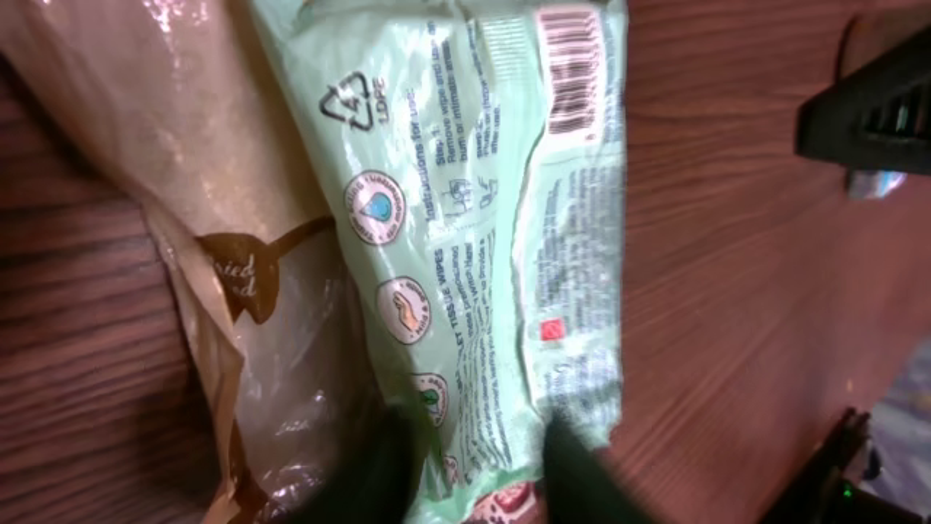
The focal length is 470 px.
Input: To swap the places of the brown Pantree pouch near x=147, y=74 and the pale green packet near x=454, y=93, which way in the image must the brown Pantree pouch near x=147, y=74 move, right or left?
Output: Right.
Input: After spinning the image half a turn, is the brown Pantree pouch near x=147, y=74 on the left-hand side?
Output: No.
